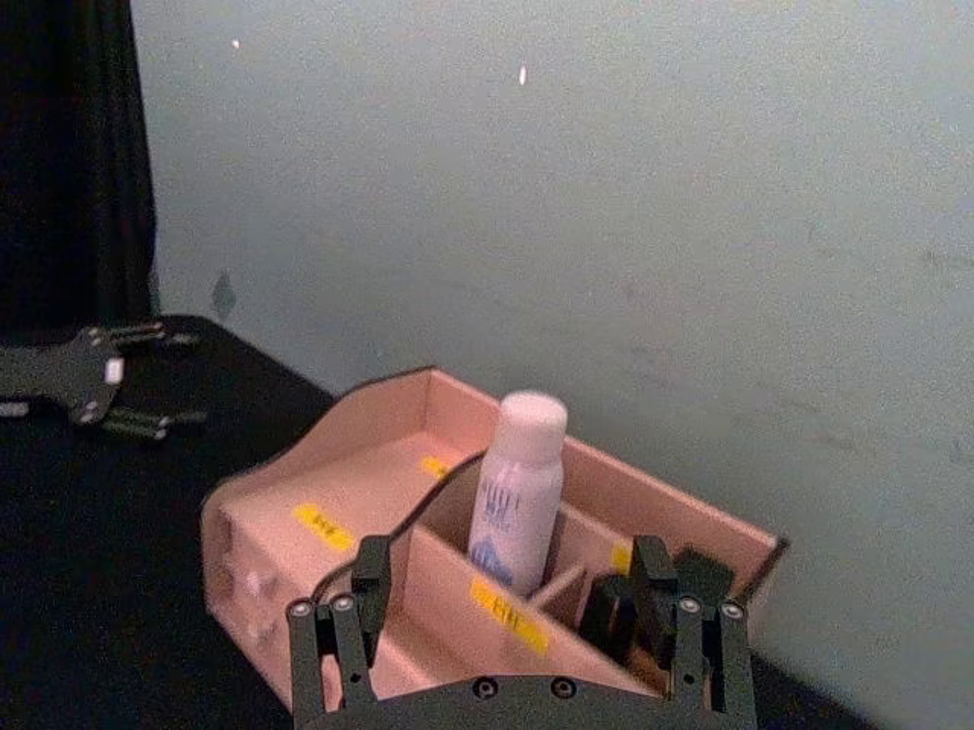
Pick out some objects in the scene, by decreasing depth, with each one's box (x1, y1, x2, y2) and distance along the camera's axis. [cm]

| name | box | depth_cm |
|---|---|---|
| black curtain | [0, 0, 155, 330] | 89.2 |
| pink desk organizer | [201, 370, 784, 706] | 44.9 |
| white spray bottle | [467, 391, 568, 596] | 29.9 |

